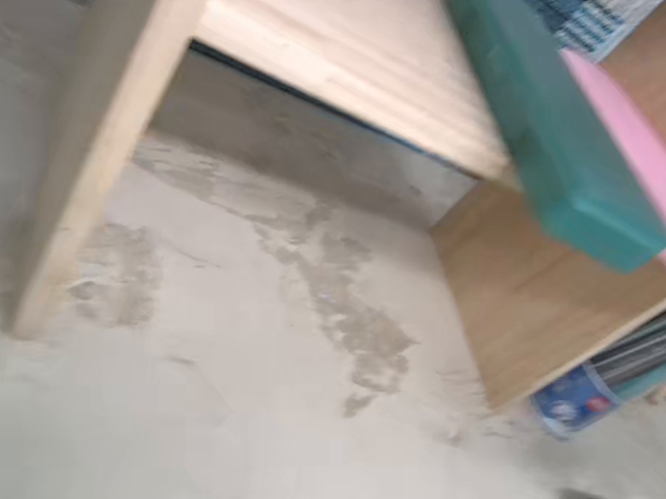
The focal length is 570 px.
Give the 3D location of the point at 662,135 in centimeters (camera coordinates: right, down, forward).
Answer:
(26.1, -8.6, 44.3)

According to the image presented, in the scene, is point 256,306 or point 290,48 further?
point 256,306

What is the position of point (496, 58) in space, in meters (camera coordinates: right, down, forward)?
(0.084, -0.093, 0.288)

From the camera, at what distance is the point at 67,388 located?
12.14 inches

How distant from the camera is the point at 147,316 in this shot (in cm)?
36.0

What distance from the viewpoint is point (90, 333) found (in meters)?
0.333

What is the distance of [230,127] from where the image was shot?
520mm

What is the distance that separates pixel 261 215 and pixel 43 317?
0.205m

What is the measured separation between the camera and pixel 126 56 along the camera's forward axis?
20.8cm

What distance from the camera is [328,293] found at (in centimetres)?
46.4

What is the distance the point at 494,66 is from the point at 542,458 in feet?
1.103

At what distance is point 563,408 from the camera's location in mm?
533

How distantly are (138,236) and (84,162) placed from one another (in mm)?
161

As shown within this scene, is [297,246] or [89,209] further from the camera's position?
[297,246]

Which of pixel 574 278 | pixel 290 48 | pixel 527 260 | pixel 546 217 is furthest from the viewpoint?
pixel 527 260

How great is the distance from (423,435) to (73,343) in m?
0.248

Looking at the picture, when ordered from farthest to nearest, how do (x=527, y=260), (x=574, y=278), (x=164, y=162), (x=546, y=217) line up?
(x=527, y=260)
(x=574, y=278)
(x=164, y=162)
(x=546, y=217)

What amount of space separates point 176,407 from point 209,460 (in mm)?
34

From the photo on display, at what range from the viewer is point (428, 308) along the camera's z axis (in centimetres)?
52.3

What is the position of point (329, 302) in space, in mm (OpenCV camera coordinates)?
(-3, 38, 460)

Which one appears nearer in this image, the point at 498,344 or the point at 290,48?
the point at 290,48

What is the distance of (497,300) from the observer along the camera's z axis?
55.6 cm
